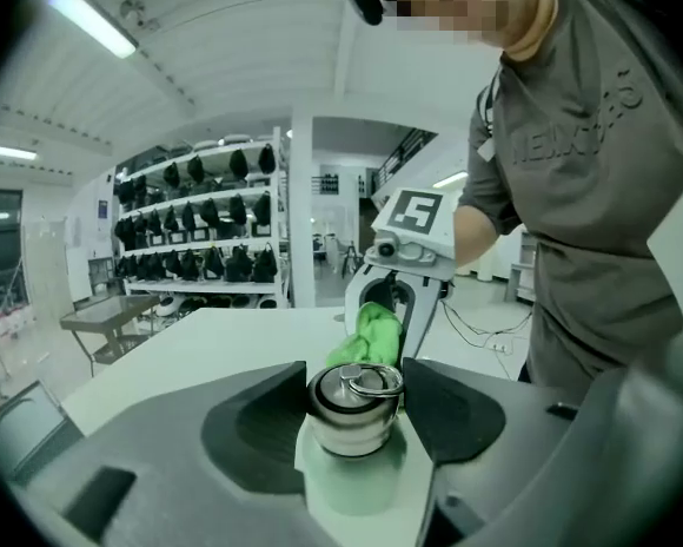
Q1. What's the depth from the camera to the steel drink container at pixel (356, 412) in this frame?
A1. The estimated depth of the steel drink container at pixel (356, 412) from the camera is 7.1 centimetres.

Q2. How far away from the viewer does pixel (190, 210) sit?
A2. Looking through the camera, pixel (190, 210) is about 129.1 centimetres away.

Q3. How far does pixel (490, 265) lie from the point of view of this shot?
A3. In this image, the depth of pixel (490, 265) is roughly 263.0 centimetres.

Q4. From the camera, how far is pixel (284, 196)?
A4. In camera coordinates, pixel (284, 196) has a depth of 183.2 centimetres.

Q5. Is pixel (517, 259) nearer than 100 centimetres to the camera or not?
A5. No

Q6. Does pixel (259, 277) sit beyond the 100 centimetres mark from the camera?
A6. Yes

